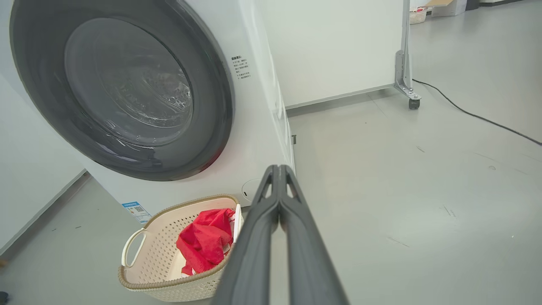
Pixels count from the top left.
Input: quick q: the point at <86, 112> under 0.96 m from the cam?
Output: Yes
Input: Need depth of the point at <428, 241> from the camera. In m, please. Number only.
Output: 0.478
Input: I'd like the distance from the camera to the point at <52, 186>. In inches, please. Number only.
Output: 41.9
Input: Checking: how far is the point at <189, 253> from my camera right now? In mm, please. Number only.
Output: 460
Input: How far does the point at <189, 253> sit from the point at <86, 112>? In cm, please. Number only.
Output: 44.6
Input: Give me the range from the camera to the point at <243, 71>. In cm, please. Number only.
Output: 43.5
